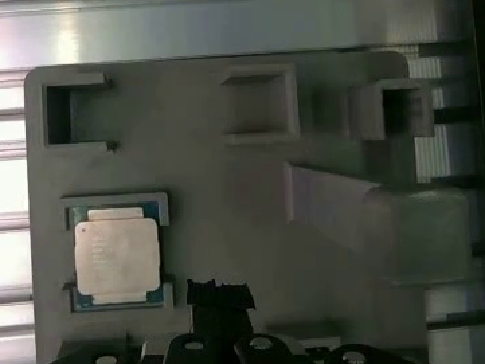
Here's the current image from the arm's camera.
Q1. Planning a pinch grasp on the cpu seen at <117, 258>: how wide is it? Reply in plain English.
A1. 4.3 cm, roughly.

